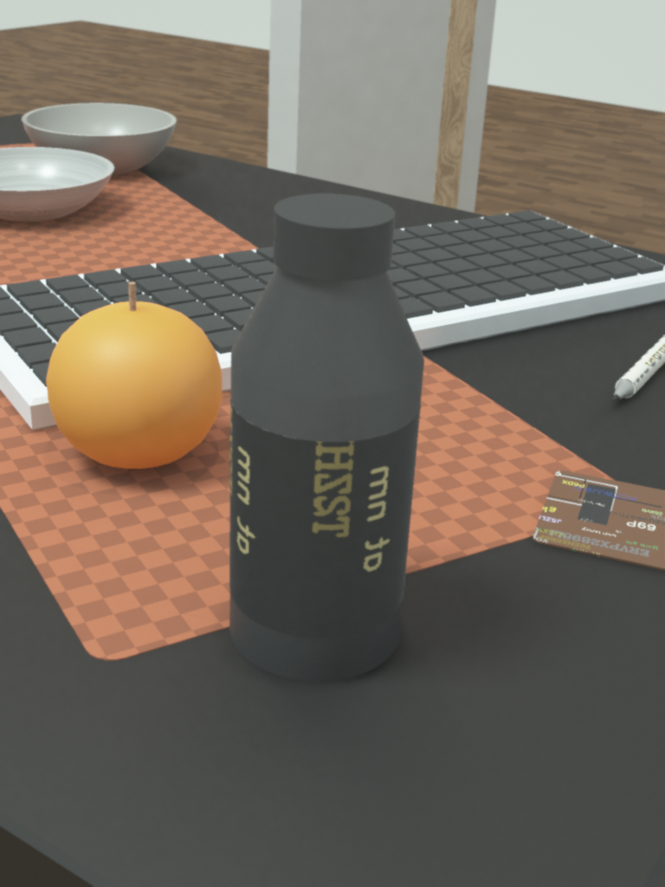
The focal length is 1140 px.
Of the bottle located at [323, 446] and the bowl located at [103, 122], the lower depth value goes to the bottle.
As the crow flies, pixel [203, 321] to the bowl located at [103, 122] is 0.384 metres.
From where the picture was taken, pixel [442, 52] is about 1.841 metres away.
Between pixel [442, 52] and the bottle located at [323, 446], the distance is 1.691 metres.
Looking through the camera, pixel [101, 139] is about 0.739 metres away.
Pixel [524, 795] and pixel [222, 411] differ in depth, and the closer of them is pixel [524, 795].
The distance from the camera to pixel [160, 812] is 0.273 metres.
